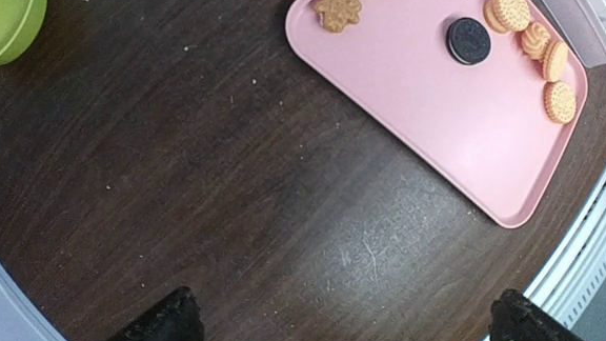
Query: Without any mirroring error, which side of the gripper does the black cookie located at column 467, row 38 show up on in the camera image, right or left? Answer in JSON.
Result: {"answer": "right"}
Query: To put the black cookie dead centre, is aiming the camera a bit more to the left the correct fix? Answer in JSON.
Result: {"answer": "no"}
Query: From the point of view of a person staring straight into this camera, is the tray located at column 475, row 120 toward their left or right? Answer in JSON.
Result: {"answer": "left"}
